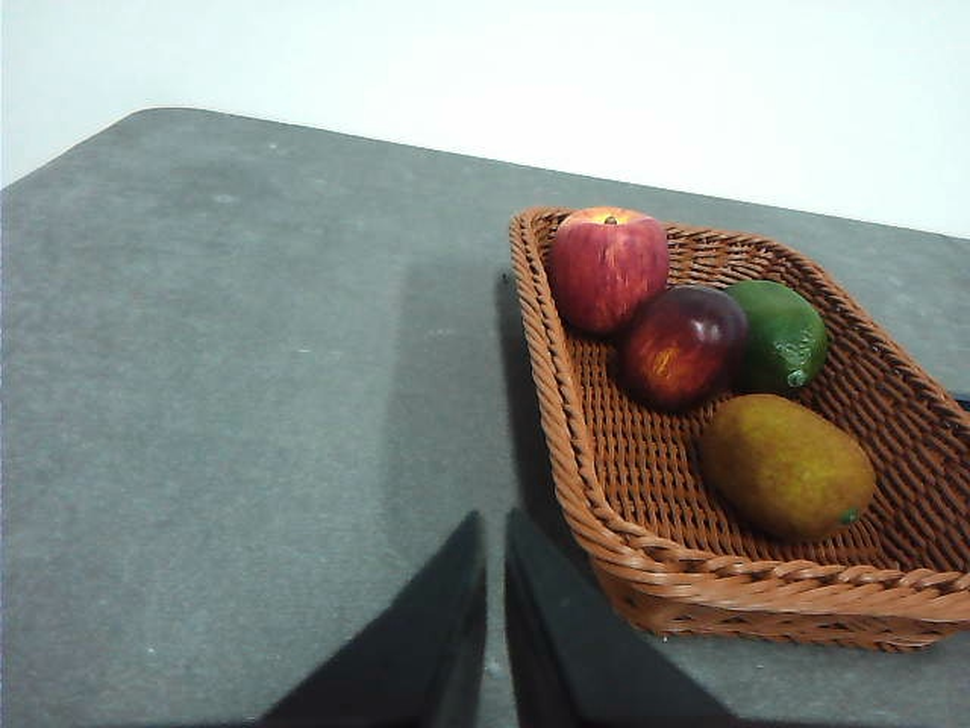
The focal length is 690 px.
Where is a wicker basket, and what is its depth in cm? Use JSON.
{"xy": [713, 569], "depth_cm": 20.1}
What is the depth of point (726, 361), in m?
0.335
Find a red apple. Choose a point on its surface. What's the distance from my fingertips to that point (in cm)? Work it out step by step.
Where the fingertips would meet: at (501, 530), depth ≈ 12.3 cm
Red apple: at (607, 269), depth ≈ 36.7 cm
Ahead = object depth − fingertip depth = 36.7 − 12.3 = 24.4 cm
Right of the fingertips ≈ 5.8 cm
Down from the fingertips ≈ -8.1 cm
Distance = √(ahead² + right² + down²) = √(24.4² + 5.8² + (-8.1)²) = 26.4 cm
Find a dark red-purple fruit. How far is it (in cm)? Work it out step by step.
Pixel: (682, 343)
Edge pixels: (620, 377), (744, 314)
Apparent size = √((744 − 620)² + (377 − 314)²) = 139 px
Physical size ≈ 6.8 cm
Depth = focal length × physical size ÷ apparent size = 690 × 6.8 ÷ 139 = 33.8 cm
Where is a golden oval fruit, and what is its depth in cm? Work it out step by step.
Pixel: (787, 466)
Edge pixels: (751, 522), (817, 415)
Apparent size = √((817 − 751)² + (522 − 415)²) = 126 px
Physical size ≈ 5.2 cm
Depth = focal length × physical size ÷ apparent size = 690 × 5.2 ÷ 126 = 28.5 cm
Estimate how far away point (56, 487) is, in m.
0.258
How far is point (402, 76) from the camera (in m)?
0.666
